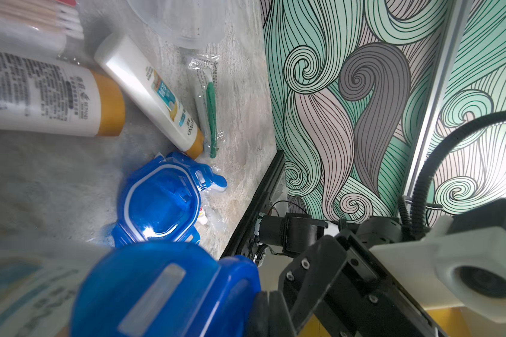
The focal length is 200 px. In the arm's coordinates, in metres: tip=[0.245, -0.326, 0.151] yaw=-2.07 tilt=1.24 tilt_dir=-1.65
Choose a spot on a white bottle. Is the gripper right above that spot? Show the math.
White bottle: at (119, 56)
Spot straight below the gripper: (78, 253)
Offset right in the picture: about 0.023 m
Offset up in the picture: about 0.134 m
Picture right, in the arm's axes = (cos(yaw), sin(yaw)) = (cos(-2.07), sin(-2.07)) = (-0.479, -0.878)
Picture up, in the arm's axes = (-sin(yaw), cos(yaw)) = (0.878, -0.479)
Move = offset right * picture right + offset up * picture up = 0.023 * (-0.479, -0.878) + 0.134 * (0.878, -0.479) = (0.107, -0.084) m
Goal = tip + move = (0.245, -0.326) + (0.107, -0.084) = (0.352, -0.410) m
Length of the move = sqrt(0.107^2 + (-0.084)^2) = 0.136 m
Lined up (within 0.02 m)? 0.136 >= 0.02, so no
